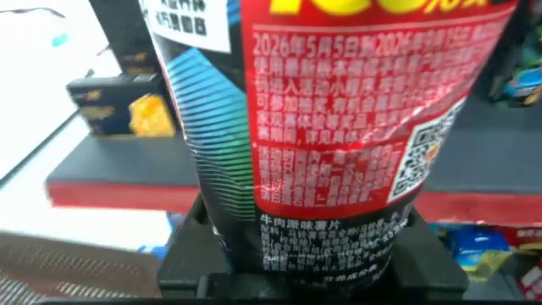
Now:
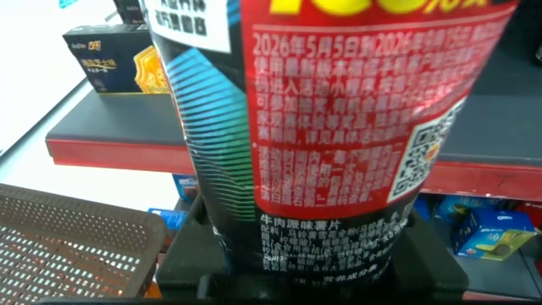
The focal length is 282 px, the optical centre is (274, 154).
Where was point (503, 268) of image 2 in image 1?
[487, 288]
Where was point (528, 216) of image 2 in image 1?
[503, 236]
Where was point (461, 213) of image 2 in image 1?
[443, 236]
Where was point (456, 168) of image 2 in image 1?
[425, 197]
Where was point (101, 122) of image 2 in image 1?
[97, 164]
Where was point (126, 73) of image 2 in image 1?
[122, 119]
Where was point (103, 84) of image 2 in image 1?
[101, 128]
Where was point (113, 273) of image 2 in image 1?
out of view
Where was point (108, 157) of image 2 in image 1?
[104, 198]
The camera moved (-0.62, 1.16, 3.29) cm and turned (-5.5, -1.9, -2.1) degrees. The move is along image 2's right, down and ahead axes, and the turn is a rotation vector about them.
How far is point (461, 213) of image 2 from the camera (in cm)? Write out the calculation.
Same point in image 1: (443, 236)
Lens distortion: small
Corrected for the turn = (443, 236) rotated by (5.5, 1.9, 2.1) degrees = (449, 215)
Parallax in x = 449 - 461 = -12 px
Pixels from centre = 449 - 274 = 175 px
Depth = (focal length · move right - pixels from centre · move ahead) / parallax = (282 · (-0.62) - 175 · 3.29) / (-12) = (-174.84 - 575.75) / (-12) = -750.59 / (-12) = 62.5 cm
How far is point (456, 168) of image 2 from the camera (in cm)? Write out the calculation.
Same point in image 1: (425, 197)
Lens distortion: small
Corrected for the turn = (425, 197) rotated by (5.5, 1.9, 2.1) degrees = (434, 176)
Parallax in x = 434 - 456 = -22 px
Pixels from centre = 434 - 274 = 160 px
Depth = (focal length · move right - pixels from centre · move ahead) / parallax = (282 · (-0.62) - 160 · 3.29) / (-22) = (-174.84 - 526.4) / (-22) = -701.24 / (-22) = 31.9 cm
